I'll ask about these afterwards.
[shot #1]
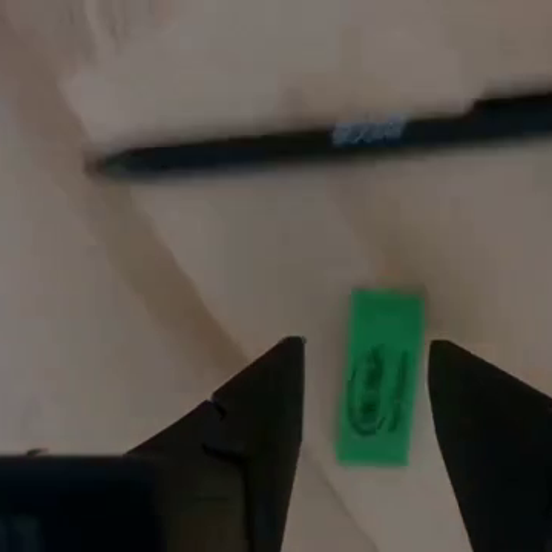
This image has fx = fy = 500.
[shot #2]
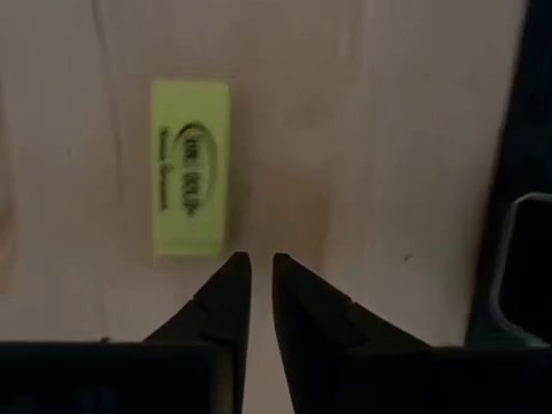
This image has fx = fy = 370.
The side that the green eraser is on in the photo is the left.
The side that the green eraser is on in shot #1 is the right.
